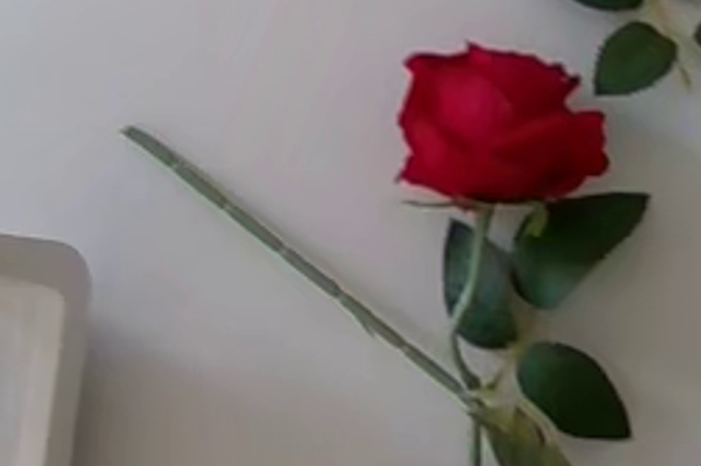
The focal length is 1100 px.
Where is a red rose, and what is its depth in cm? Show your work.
Location: (478, 124)
Endpoints: (400, 124), (601, 124)
Size in the image = 601 - 400 = 201 px
True size ~ 7.7 cm
Depth = focal length * true size / size in the image = 1100 * 7.7 / 201 = 42.1 cm
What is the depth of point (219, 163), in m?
0.495
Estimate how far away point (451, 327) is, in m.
0.467
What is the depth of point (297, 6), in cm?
49.6
